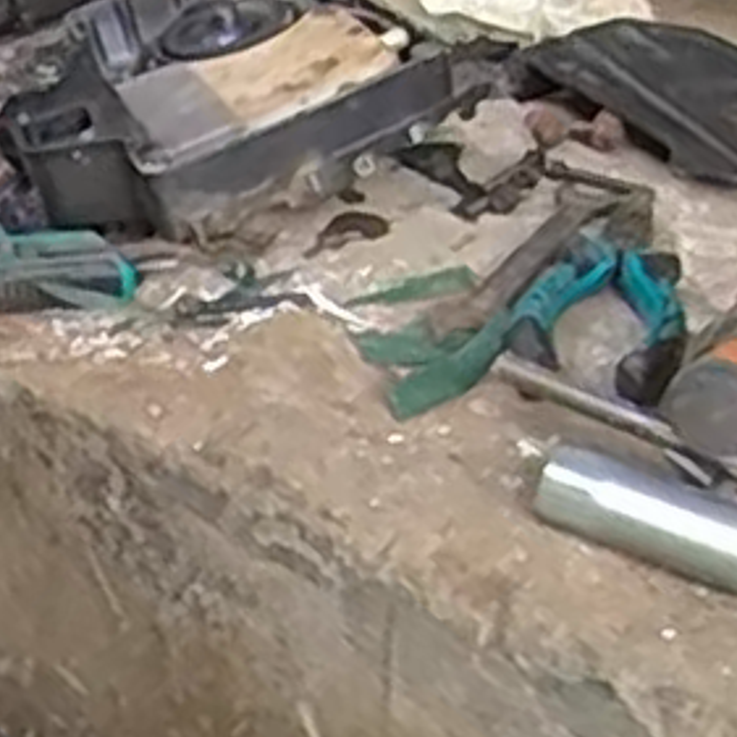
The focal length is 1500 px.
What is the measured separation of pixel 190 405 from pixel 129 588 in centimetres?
6.6

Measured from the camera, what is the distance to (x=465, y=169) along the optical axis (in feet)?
2.124

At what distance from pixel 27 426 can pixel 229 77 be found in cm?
17.6

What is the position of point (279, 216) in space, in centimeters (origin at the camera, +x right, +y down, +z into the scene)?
(-3.5, -5.9, 58.5)

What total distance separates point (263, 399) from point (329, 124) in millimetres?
140

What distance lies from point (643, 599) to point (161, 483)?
0.494ft

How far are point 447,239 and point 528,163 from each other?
0.292 feet

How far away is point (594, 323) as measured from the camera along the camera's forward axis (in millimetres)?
522

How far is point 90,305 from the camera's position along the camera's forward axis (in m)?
0.531

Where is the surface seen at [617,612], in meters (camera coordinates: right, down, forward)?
(0.064, 0.062, 0.385)

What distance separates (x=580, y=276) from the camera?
52.4 cm

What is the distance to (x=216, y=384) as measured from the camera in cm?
47.7

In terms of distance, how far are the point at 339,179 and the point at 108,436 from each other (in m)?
0.164

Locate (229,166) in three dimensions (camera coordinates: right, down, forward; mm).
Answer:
(-51, -74, 552)

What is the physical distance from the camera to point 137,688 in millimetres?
497

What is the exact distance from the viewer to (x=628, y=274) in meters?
0.532

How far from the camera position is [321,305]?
53.3 centimetres

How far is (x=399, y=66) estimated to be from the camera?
0.582 meters
